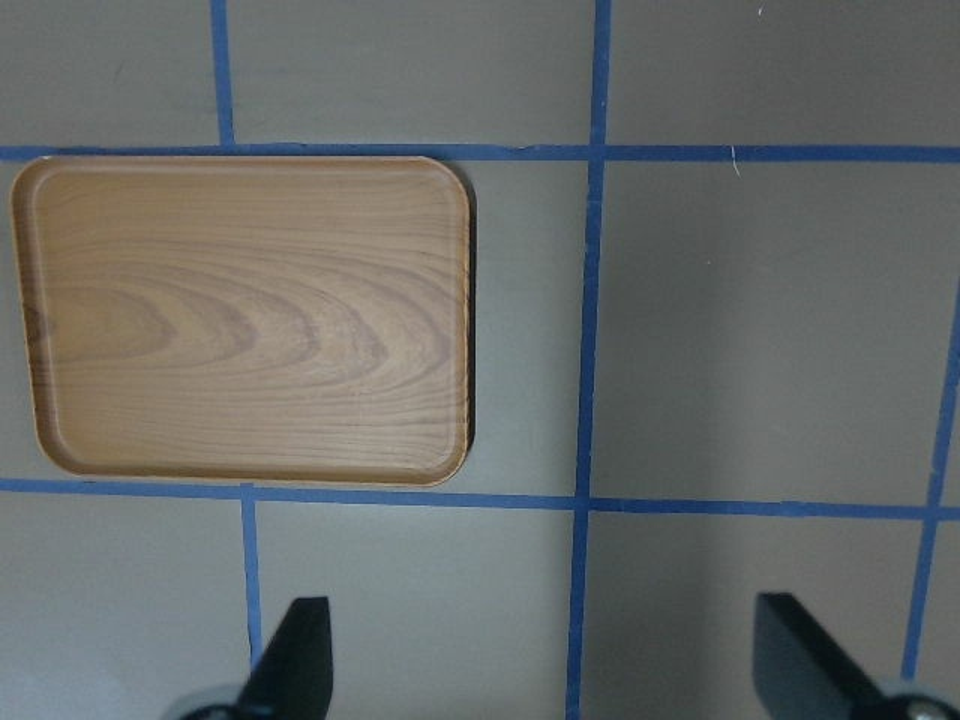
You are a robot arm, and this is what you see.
The breadth of the wooden tray is about 31.1cm.
The distance from the camera to the wooden tray is 47.9cm.
